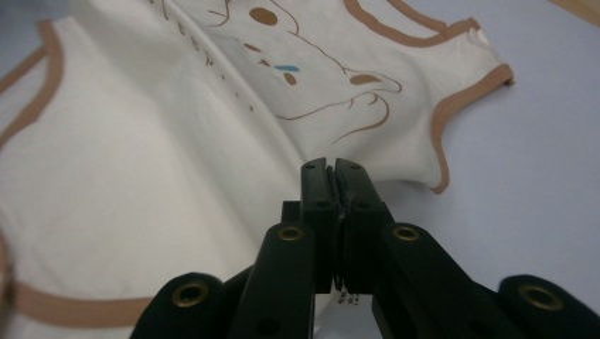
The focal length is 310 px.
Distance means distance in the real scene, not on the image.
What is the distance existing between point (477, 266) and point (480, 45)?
182 millimetres

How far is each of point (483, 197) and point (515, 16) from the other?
0.193m

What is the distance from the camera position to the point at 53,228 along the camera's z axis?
6.59 inches

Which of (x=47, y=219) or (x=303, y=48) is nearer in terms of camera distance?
(x=47, y=219)

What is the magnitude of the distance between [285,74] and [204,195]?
0.342 feet

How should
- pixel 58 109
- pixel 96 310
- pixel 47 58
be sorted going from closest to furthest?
pixel 96 310
pixel 58 109
pixel 47 58

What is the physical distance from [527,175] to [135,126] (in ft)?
0.828

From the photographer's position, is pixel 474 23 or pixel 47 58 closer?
pixel 47 58

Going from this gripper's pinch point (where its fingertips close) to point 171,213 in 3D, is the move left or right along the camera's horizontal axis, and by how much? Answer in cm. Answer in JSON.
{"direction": "left", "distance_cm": 8.1}

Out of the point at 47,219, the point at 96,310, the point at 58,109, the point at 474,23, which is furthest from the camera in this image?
the point at 474,23

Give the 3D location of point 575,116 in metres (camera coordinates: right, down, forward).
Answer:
(0.193, -0.037, 0.214)

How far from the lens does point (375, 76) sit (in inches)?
8.87

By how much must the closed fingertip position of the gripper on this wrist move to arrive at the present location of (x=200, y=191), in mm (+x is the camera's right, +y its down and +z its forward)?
(-67, 7, 67)

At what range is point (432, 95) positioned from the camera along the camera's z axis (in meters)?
0.219

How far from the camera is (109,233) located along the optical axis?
167 millimetres

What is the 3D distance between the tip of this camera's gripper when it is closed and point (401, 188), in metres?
0.086

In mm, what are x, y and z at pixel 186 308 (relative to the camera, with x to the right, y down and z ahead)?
(-20, 25, 54)

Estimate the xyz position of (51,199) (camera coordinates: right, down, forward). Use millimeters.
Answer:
(-143, 18, 176)

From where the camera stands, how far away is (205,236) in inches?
6.59

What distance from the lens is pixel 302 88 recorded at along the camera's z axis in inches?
8.44

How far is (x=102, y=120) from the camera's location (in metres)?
0.205

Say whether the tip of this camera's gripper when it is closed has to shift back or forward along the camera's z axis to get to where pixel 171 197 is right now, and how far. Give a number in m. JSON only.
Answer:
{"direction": "forward", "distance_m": 0.066}

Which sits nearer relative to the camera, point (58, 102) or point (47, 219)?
point (47, 219)

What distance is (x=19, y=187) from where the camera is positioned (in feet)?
0.588

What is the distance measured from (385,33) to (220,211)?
19.8 centimetres

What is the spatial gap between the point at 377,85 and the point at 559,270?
151mm

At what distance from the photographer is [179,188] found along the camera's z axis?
0.593 feet
